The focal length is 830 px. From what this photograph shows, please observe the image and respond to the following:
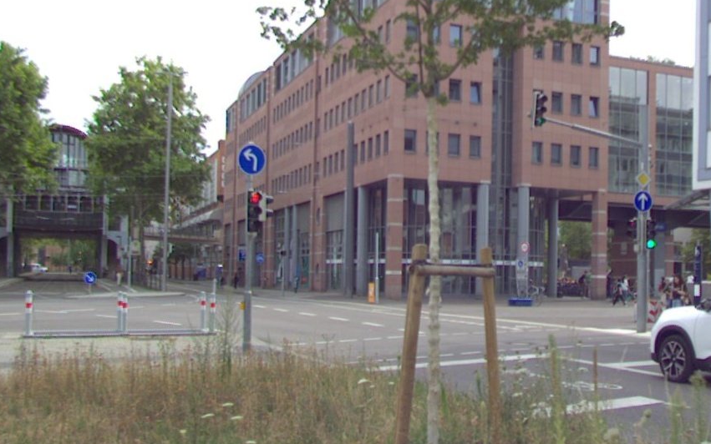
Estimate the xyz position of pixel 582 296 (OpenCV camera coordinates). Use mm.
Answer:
(17059, 5441, 60709)

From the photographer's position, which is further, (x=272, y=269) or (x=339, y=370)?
(x=272, y=269)

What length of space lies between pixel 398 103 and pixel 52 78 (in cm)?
2376

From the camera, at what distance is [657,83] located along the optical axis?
6028cm

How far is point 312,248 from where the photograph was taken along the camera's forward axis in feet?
206

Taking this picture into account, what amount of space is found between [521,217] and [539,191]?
3.91 meters

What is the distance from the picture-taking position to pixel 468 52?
18.4ft

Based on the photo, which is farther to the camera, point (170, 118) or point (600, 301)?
point (170, 118)

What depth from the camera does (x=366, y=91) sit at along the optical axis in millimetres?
52840

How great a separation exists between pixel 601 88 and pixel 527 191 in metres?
8.50

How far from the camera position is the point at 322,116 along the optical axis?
205 feet

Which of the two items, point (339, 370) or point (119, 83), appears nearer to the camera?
point (339, 370)

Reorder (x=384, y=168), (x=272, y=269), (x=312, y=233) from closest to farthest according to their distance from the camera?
1. (x=384, y=168)
2. (x=312, y=233)
3. (x=272, y=269)

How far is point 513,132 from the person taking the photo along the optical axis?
5126cm

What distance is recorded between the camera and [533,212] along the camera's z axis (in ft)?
172

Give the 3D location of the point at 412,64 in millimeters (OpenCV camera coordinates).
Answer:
(397, -1032, 5667)

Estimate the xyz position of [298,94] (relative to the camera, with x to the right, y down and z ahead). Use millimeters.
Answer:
(-4434, -10016, 69019)

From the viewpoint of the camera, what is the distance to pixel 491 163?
1940 inches

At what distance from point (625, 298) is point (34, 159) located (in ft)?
130

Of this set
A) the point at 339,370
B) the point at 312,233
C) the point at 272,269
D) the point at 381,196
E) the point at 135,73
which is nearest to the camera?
the point at 339,370

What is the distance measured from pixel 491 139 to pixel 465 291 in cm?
897

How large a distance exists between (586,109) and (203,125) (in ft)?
103

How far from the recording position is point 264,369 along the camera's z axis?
30.7 ft
